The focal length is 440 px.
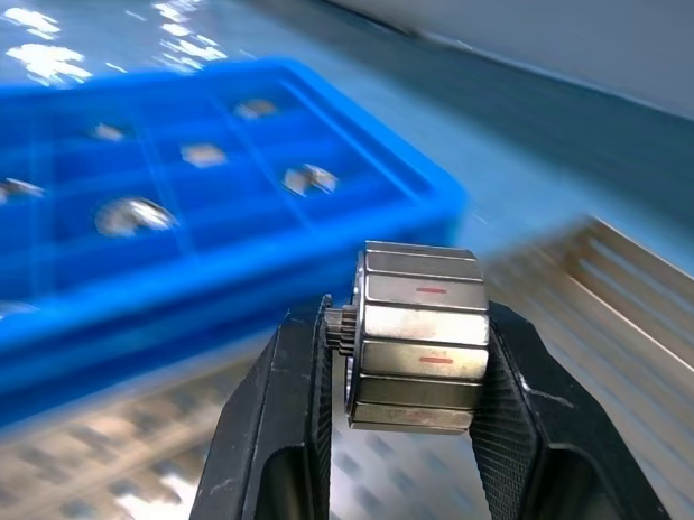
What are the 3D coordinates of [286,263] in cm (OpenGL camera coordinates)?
(-2.3, -0.2, -16.7)

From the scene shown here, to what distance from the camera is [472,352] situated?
0.075m

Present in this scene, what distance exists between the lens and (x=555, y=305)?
9.04 inches

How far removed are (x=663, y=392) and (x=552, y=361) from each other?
17.1 cm

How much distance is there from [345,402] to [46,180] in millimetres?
244

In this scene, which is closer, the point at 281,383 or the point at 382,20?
the point at 281,383

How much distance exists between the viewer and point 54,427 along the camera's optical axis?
150 millimetres

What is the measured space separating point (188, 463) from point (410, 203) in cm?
13.7

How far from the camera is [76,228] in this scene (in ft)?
0.740

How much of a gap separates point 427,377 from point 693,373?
0.199 m

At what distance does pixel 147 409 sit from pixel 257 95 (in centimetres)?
25.4

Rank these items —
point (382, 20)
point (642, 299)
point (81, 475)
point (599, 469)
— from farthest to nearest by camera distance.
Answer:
point (382, 20)
point (642, 299)
point (81, 475)
point (599, 469)

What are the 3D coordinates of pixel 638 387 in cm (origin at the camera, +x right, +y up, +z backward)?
(13.2, -5.7, -19.8)

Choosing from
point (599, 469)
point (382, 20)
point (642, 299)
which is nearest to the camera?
point (599, 469)

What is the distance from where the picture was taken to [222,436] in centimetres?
6.2

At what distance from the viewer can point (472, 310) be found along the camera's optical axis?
0.253 ft

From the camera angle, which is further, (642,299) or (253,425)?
(642,299)

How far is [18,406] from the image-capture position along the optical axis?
5.65 inches

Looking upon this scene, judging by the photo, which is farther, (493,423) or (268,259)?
(268,259)

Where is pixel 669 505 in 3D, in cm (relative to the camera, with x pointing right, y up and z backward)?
(11.8, -9.0, -16.1)

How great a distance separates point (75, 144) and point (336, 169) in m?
0.185

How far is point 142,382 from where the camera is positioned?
0.162 m

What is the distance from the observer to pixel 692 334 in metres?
0.208
